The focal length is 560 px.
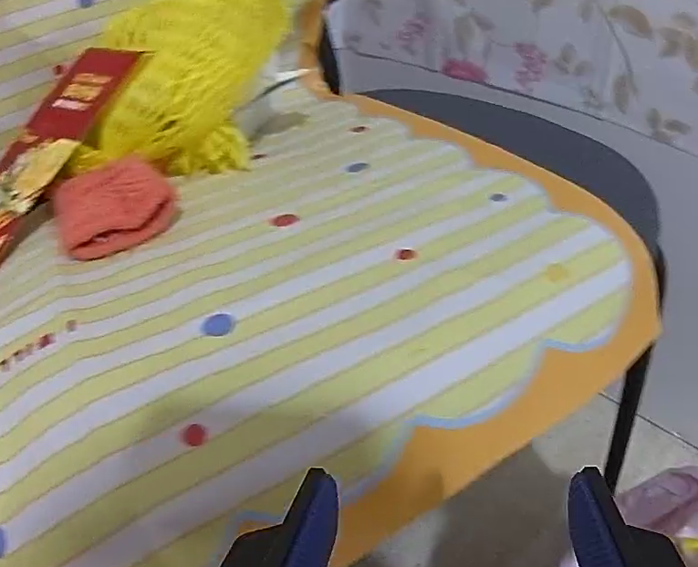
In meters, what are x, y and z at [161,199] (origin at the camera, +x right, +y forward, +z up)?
(-0.111, 0.317, 0.050)

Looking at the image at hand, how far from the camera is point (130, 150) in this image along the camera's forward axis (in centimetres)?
36.4

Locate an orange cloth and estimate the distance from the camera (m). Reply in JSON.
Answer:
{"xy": [117, 211], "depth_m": 0.308}

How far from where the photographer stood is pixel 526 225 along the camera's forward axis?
30.0 centimetres

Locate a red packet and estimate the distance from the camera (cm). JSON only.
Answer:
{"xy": [26, 179], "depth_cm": 33.2}

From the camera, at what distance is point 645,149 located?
570 mm

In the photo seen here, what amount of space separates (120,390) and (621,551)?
0.20m

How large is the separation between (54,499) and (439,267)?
20.4cm

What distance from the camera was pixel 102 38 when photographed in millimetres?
407

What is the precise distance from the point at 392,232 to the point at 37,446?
8.17 inches

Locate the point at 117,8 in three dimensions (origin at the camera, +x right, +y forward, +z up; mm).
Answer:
(-202, 406, 231)

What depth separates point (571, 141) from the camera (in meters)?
0.39

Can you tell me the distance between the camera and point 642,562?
0.07 m

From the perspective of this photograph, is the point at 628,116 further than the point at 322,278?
Yes

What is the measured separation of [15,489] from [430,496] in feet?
0.56

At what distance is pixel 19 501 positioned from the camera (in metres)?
0.18

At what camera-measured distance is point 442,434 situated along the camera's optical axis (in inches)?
8.60

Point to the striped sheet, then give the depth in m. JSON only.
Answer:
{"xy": [226, 307], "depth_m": 0.260}

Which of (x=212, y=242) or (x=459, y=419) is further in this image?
(x=212, y=242)

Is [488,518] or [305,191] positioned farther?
[488,518]
